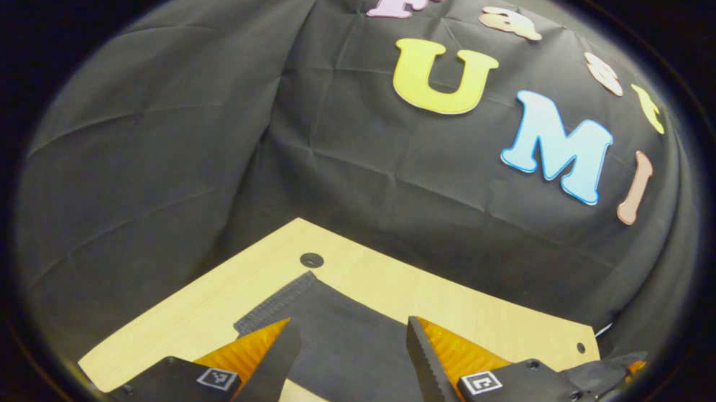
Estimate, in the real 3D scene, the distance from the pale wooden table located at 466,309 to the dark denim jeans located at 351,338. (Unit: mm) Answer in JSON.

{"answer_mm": 332}

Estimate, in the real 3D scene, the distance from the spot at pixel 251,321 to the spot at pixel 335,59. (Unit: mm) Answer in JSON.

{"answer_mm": 1101}

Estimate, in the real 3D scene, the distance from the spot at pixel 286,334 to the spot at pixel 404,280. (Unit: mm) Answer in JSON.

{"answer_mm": 506}

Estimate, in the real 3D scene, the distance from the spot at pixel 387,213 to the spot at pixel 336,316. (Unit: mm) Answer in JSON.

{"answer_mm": 542}

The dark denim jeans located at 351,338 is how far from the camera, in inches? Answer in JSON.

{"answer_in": 13.6}

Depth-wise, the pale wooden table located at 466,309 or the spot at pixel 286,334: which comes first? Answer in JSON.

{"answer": "spot at pixel 286,334"}

